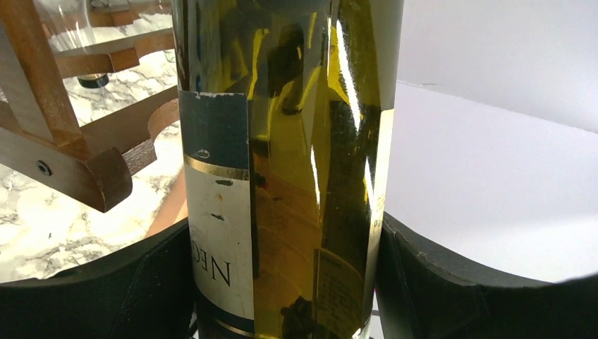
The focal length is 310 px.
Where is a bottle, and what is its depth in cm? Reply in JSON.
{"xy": [287, 61], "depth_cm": 7.2}
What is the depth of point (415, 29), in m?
0.712
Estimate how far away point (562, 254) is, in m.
0.744
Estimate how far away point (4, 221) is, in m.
0.343
